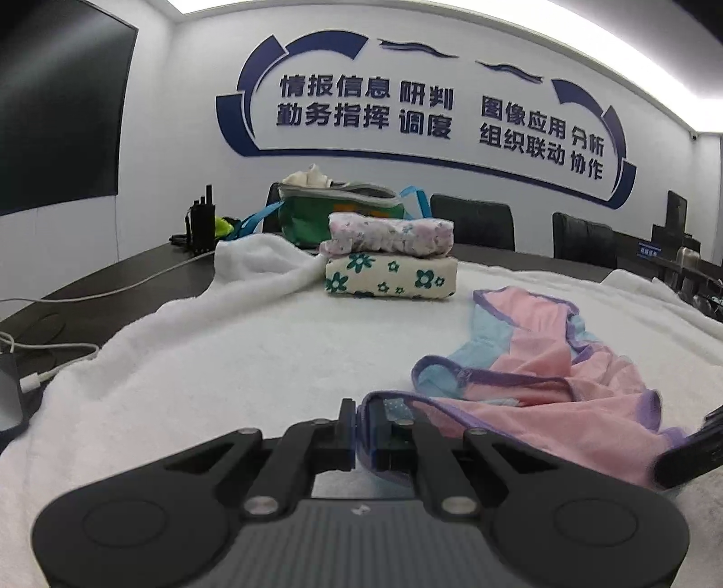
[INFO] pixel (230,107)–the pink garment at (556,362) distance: 2933mm
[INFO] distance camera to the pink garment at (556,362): 239mm
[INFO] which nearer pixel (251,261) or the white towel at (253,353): The white towel at (253,353)
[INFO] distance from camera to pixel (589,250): 1536mm
